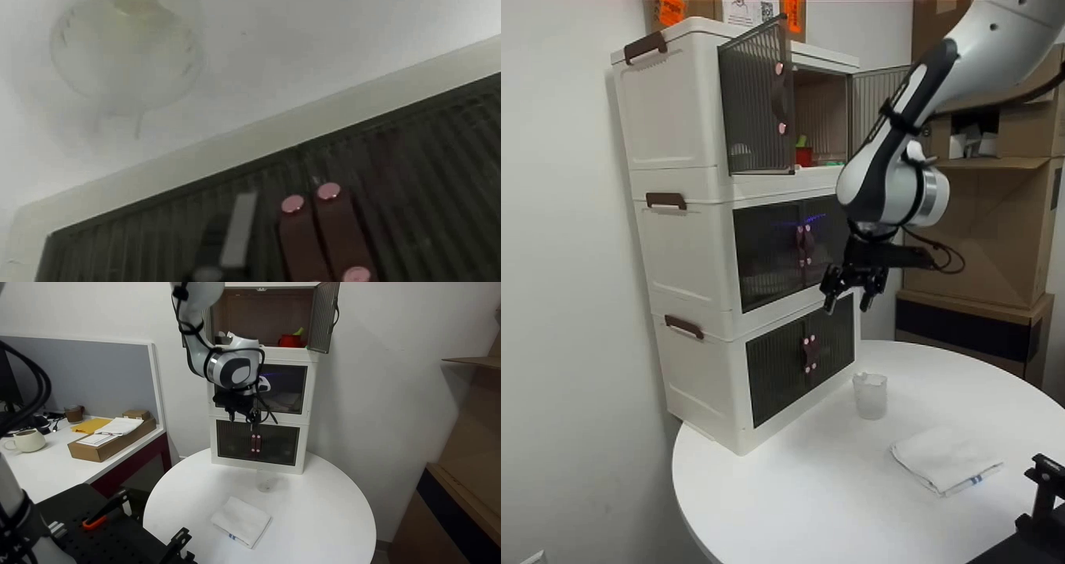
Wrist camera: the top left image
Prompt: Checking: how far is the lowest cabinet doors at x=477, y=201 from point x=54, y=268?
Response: That's roughly 10.9in.

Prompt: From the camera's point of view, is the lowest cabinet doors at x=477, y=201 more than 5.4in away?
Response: yes

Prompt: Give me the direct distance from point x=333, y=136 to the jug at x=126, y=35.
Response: They're about 6.1in apart.

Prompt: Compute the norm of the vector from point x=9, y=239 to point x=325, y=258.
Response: Approximately 10.1in.

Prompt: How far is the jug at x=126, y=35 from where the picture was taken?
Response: It's 16.4in away.

